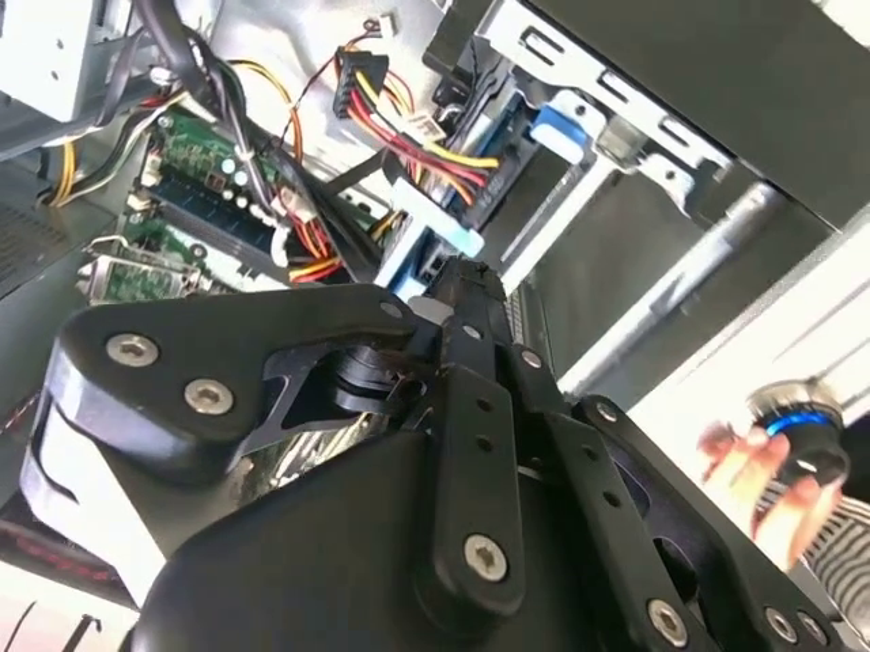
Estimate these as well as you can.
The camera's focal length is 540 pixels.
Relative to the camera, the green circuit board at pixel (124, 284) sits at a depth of 0.381 m.
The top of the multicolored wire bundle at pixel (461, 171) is 0.159 m above the tabletop.
